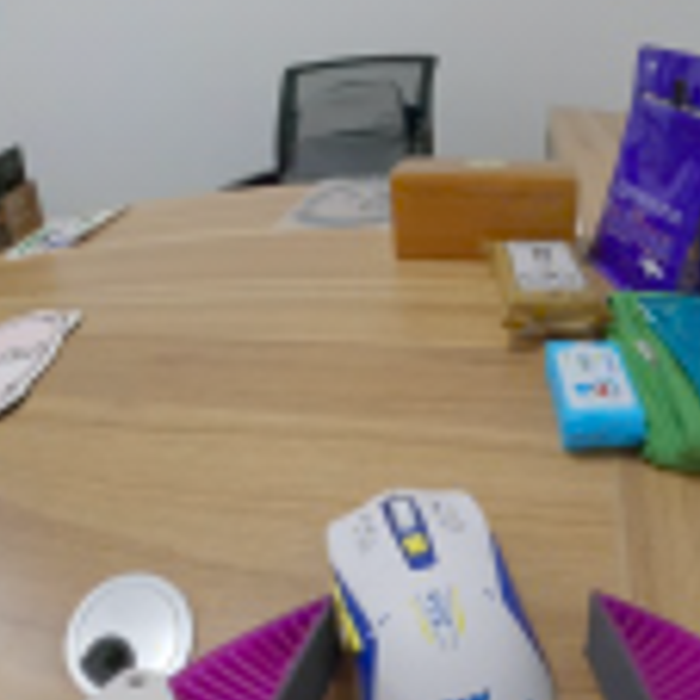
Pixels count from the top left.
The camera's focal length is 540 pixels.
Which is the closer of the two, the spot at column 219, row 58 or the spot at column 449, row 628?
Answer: the spot at column 449, row 628
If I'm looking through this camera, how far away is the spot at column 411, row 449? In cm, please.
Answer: 26.7 cm
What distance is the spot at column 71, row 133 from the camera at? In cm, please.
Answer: 195.6 cm
